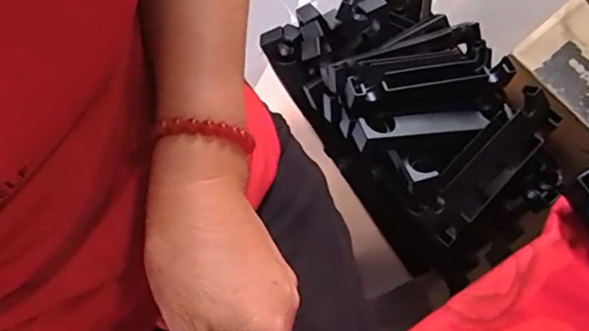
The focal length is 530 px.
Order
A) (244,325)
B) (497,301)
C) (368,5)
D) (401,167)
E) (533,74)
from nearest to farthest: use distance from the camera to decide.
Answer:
(244,325), (497,301), (401,167), (368,5), (533,74)

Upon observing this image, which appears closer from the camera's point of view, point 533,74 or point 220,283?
point 220,283

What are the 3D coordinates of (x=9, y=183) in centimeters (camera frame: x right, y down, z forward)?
(-12.3, 0.8, 22.9)

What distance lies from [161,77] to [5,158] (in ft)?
0.28

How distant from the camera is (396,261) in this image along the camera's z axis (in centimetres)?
64.5

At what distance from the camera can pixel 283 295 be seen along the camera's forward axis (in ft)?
0.87

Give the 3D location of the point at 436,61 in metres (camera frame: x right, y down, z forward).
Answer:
(0.165, -0.121, 0.609)

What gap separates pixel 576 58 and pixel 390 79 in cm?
33.3

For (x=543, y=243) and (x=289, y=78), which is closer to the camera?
(x=543, y=243)

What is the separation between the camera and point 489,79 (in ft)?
2.00

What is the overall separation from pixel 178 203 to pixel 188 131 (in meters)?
0.04

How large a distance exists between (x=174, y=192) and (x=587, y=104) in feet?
2.10

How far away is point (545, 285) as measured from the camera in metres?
0.31

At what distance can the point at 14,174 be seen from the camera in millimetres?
228

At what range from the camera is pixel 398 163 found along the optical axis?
1.914 feet

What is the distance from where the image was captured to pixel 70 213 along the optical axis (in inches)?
10.80

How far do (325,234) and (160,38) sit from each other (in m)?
0.20

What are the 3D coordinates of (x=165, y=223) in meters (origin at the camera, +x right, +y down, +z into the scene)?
(-0.063, 0.028, 0.258)

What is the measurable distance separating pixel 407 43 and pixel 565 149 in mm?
298

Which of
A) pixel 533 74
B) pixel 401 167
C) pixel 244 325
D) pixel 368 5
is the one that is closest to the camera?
pixel 244 325

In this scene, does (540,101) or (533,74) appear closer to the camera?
(540,101)

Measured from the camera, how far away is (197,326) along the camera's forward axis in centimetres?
24.5

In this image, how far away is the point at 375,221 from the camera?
651 mm
